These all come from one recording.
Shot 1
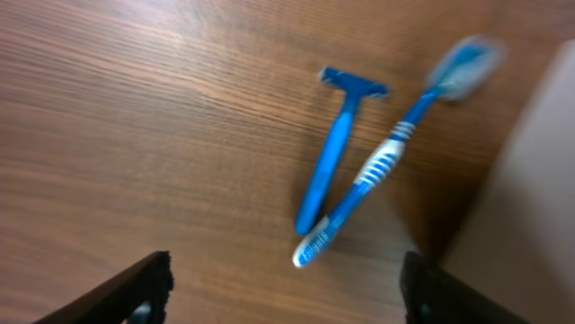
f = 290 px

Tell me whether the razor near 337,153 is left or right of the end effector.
right
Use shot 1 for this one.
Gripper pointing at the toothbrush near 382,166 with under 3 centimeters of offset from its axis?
no
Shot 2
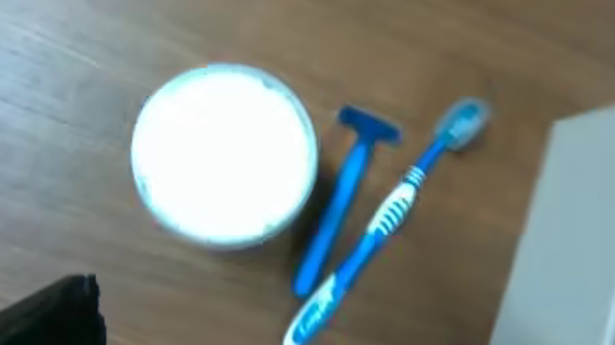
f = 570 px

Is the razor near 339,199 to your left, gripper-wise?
yes
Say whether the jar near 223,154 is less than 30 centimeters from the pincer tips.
yes
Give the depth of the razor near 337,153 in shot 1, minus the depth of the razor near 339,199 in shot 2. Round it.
-15 centimeters
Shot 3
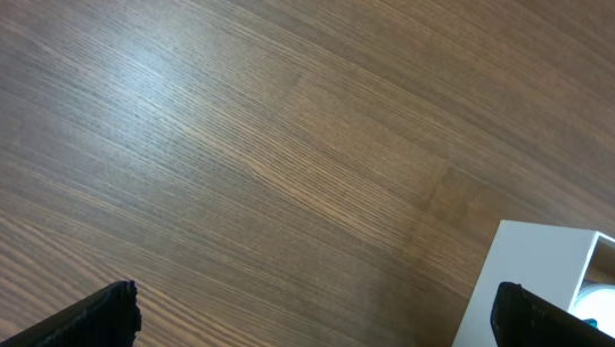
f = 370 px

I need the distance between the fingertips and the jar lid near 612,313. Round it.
29 centimeters
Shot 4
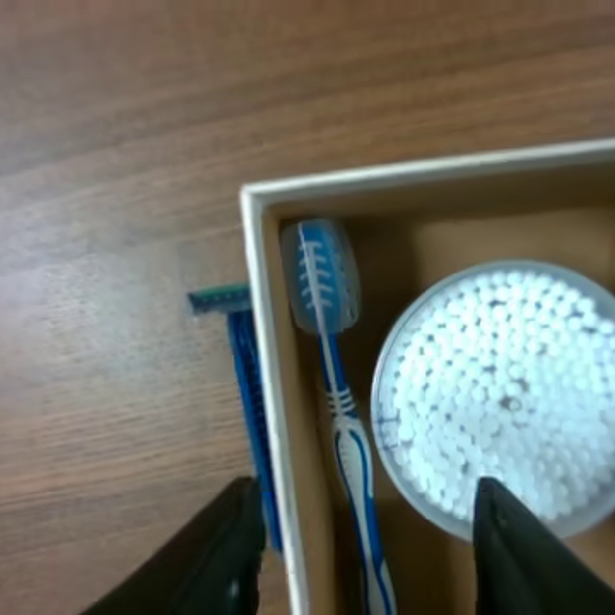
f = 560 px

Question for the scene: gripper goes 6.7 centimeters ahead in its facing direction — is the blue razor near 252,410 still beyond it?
yes
